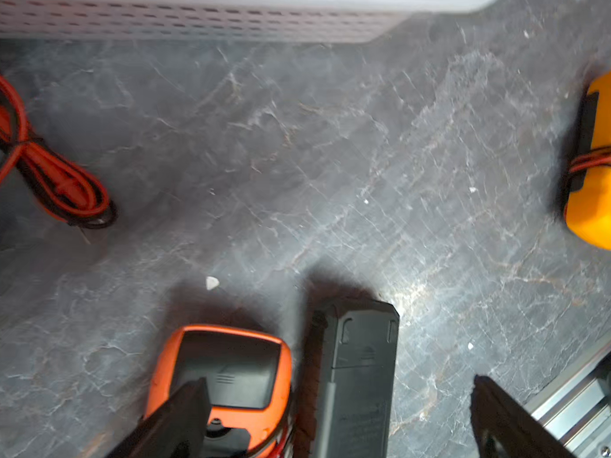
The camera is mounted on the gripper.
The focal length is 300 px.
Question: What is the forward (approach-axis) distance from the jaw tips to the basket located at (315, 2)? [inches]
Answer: 3.1 inches more.

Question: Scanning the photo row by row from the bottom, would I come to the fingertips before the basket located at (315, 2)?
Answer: Yes.

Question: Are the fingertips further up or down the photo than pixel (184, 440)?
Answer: In the photo, the fingertips appear further up.

